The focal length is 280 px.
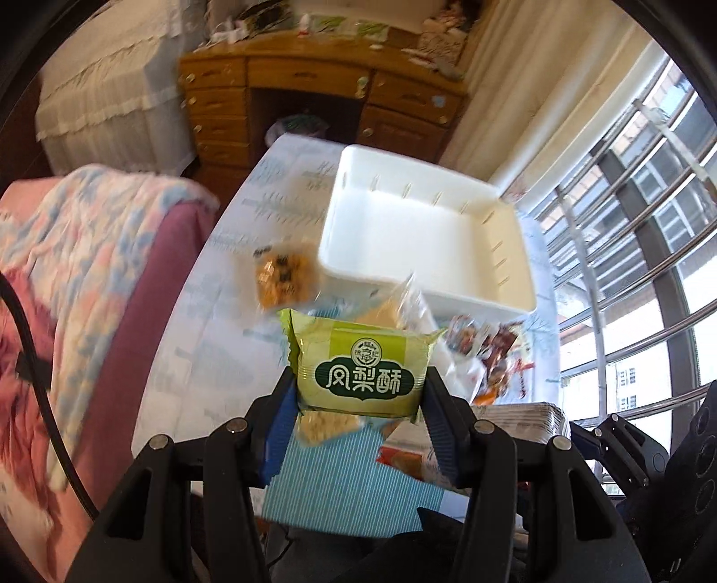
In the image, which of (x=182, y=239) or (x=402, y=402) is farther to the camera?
(x=182, y=239)

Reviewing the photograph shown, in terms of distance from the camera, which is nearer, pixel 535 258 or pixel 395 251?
pixel 395 251

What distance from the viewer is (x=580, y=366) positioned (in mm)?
433

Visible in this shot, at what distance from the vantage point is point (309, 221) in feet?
1.42

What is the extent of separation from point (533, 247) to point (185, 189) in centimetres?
83.9

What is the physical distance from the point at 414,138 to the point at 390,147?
4.36 inches

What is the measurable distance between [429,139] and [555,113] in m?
0.70

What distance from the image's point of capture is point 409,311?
0.29 metres

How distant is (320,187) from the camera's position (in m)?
0.47

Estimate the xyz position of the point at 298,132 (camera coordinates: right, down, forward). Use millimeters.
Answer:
(-292, -860, 1175)

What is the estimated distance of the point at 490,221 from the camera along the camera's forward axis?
1.602 ft

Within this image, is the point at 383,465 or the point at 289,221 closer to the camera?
the point at 383,465

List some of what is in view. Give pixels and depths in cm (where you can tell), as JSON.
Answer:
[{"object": "table", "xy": [215, 323], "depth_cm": 34.2}, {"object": "orange snack pack", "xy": [282, 278], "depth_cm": 34.5}, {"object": "green pineapple-cake packet", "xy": [361, 366], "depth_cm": 10.5}, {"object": "white bin", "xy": [430, 233], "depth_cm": 46.9}, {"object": "pink quilt", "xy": [67, 287]}, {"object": "wooden desk", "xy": [323, 103], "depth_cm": 117.8}]

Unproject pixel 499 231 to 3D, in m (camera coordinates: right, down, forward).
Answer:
(0.268, -0.136, 0.456)

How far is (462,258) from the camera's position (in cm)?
46.1

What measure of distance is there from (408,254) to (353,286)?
154 mm

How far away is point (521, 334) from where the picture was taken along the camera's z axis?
0.41m

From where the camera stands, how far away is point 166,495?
0.04 m
